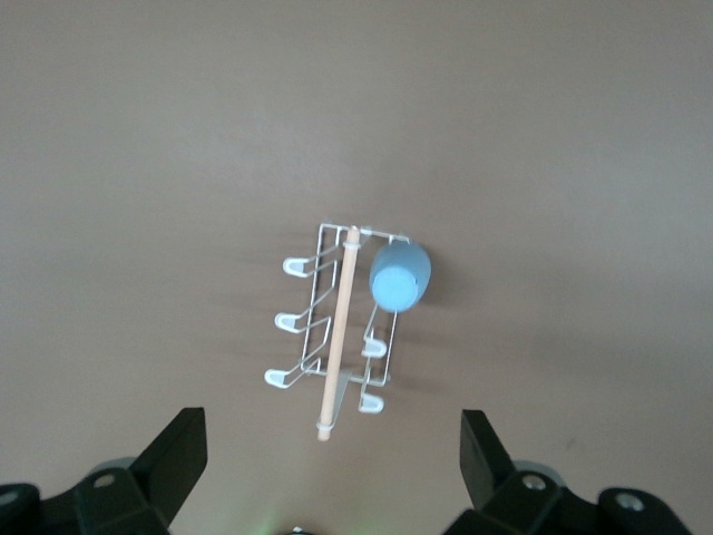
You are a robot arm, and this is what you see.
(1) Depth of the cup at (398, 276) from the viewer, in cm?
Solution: 47.9 centimeters
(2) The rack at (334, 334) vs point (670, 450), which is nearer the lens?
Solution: the rack at (334, 334)
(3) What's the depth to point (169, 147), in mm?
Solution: 651 millimeters
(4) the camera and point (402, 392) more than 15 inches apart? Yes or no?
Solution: yes
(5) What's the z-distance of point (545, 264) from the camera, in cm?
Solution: 62.0 centimeters
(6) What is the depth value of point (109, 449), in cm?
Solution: 74.6 centimeters
